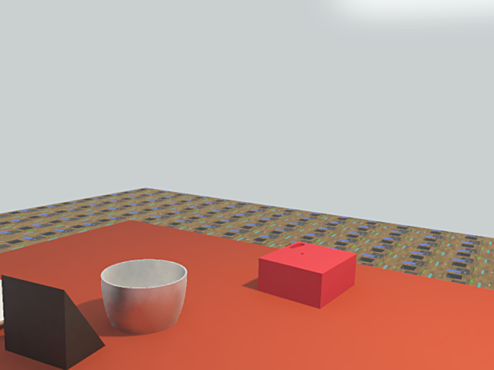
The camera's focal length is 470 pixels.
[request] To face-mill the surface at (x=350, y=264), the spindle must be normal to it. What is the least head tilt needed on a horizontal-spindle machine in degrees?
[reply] 0°
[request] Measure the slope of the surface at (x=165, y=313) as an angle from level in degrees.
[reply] 78°
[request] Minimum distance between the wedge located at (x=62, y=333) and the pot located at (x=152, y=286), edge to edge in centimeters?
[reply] 3.9 cm
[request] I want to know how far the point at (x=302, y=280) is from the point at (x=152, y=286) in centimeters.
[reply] 25.3 cm
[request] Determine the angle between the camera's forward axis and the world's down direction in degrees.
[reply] 81°
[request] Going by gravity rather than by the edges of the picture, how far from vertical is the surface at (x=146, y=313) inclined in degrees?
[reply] 10°
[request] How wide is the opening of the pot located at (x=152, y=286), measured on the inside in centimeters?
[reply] 12.3 cm
